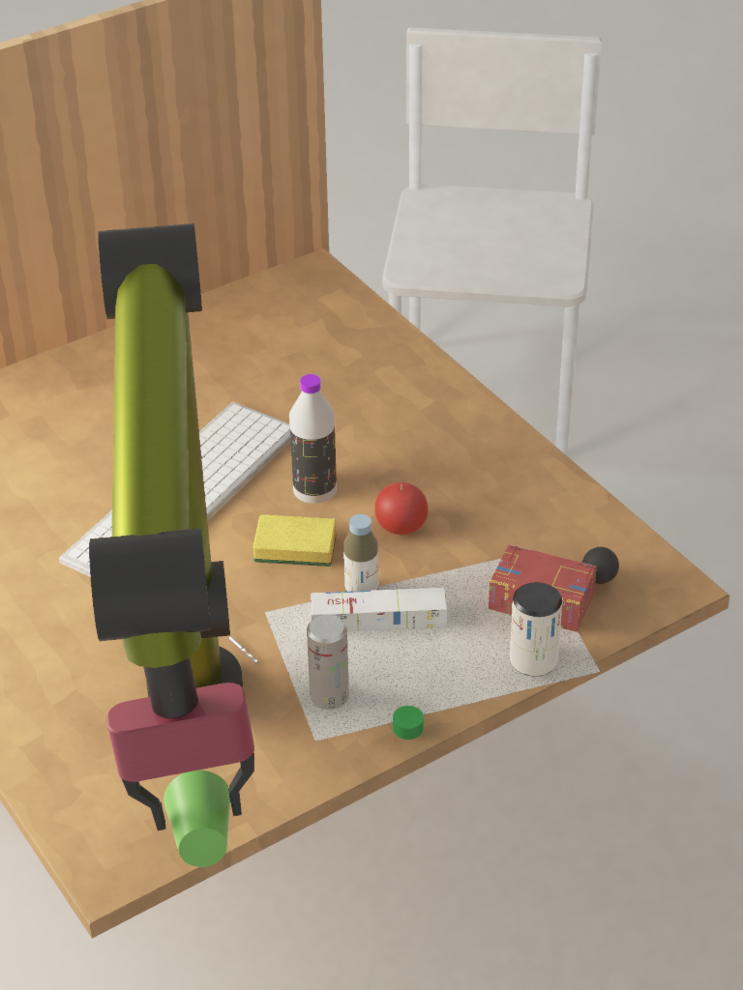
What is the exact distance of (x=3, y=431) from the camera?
3000 millimetres

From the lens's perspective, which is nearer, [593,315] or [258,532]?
[258,532]

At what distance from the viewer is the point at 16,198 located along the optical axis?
2959 millimetres

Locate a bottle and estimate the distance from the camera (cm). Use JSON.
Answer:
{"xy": [361, 556], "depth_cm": 263.2}

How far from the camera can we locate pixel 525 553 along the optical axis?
2689 millimetres

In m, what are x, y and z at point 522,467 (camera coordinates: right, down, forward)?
(0.234, -0.043, 2.917)

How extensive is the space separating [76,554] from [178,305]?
2.630 ft

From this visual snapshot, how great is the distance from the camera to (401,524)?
2761 mm

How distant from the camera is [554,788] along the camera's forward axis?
3.583m

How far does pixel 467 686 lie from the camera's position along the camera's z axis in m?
2.568

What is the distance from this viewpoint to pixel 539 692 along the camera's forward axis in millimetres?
2561

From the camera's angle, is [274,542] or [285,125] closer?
[274,542]

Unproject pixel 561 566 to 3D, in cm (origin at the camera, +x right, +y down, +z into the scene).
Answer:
(26.8, 10.0, 266.8)

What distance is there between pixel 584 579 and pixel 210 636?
54.7 cm

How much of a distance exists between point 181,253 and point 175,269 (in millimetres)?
18

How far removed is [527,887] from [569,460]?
900 millimetres

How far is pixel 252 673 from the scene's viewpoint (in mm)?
2593
